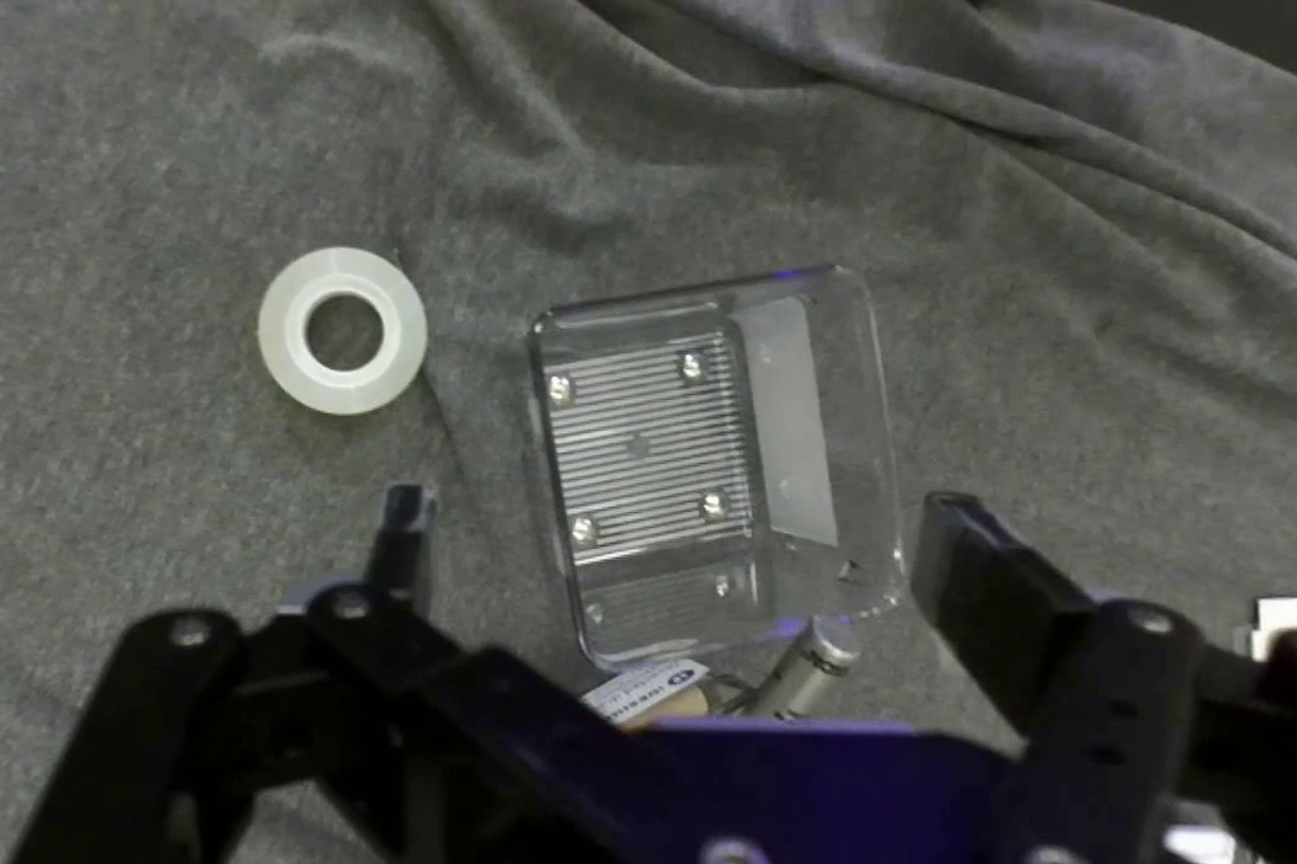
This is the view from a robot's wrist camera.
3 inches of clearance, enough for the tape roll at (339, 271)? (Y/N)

Y

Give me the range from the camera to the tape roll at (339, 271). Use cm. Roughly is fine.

29 centimetres

